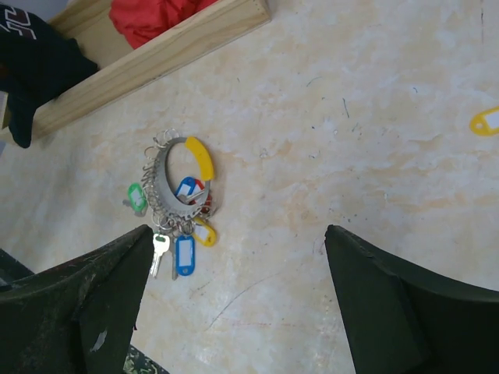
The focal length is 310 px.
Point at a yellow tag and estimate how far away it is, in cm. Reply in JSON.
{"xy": [484, 125], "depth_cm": 25.8}
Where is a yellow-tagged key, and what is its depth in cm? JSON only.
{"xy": [203, 234], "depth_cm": 36.1}
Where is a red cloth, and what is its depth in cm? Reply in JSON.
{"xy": [141, 19], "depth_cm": 43.1}
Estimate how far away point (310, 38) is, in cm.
36.6
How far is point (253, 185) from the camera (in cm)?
34.9
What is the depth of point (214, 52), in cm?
43.8
